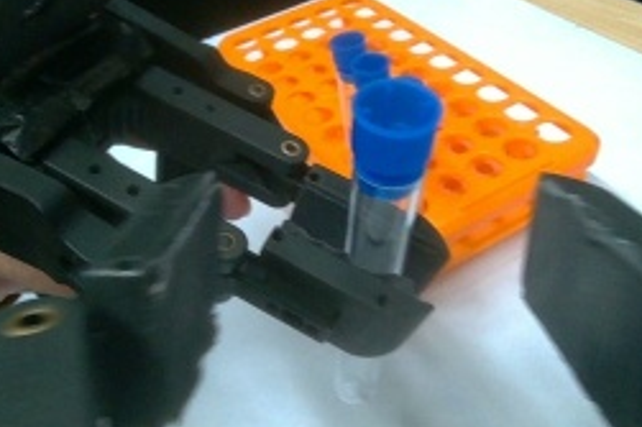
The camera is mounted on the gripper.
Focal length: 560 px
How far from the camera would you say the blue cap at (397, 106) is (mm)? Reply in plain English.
Depth: 103 millimetres.
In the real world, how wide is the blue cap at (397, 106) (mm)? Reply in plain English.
Close to 14 millimetres.
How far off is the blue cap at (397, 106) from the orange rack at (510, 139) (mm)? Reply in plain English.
roughly 199 millimetres
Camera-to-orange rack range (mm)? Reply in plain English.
283 millimetres.
